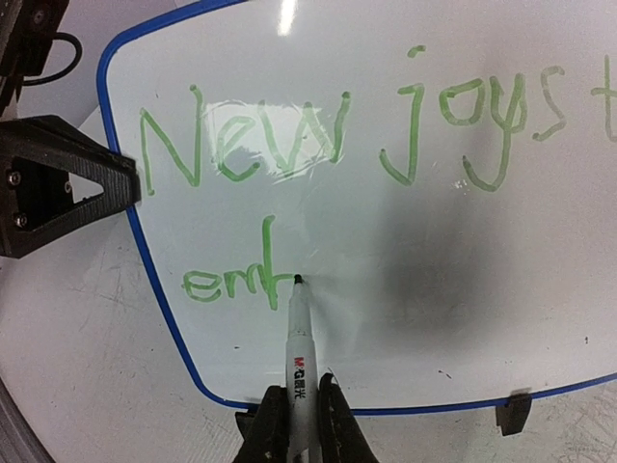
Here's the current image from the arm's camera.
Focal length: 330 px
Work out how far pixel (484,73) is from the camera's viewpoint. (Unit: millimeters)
92 millimeters
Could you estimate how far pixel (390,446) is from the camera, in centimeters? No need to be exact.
18 centimeters
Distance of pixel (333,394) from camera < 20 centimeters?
yes
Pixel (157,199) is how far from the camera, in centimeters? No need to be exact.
14 centimeters
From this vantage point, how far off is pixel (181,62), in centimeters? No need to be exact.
11 centimeters
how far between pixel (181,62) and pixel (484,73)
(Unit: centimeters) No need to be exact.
11 centimeters
